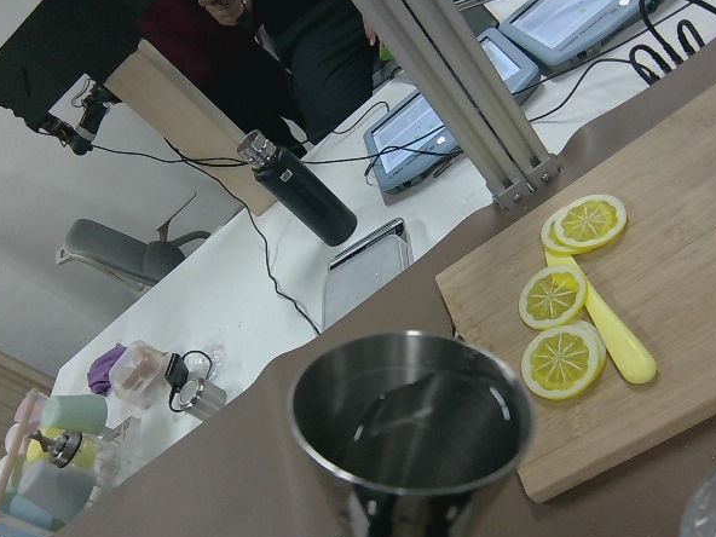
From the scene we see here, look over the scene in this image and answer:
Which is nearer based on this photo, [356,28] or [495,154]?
[495,154]

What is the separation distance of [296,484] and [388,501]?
402mm

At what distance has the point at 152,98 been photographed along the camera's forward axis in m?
1.048

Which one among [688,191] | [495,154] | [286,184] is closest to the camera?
[688,191]

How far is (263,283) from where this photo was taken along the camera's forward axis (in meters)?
1.041

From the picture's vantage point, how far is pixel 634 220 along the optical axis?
17.66 inches

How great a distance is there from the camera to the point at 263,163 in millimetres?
849

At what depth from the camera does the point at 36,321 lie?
2724mm

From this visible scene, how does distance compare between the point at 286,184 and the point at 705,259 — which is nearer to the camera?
the point at 705,259

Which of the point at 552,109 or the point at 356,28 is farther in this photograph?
the point at 356,28

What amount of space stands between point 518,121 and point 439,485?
39.0 centimetres

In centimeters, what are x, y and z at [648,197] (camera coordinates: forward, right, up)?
(45.2, 23.3, 5.7)

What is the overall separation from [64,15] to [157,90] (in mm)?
185

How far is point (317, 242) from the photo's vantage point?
39.43 inches

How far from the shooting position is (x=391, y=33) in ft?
1.473

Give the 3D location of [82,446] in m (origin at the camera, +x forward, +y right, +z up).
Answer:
(0.794, -0.390, -0.253)

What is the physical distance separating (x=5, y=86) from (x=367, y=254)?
0.730 meters

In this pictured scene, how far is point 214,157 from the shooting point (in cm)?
113.1

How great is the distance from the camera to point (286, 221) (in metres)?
1.129

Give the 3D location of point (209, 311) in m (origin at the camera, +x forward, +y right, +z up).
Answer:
(1.114, -0.294, -0.085)

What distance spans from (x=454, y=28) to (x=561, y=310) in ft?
0.789

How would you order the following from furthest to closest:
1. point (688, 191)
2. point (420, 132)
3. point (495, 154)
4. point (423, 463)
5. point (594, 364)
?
point (420, 132) → point (495, 154) → point (688, 191) → point (594, 364) → point (423, 463)

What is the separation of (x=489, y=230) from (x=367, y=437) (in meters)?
0.385
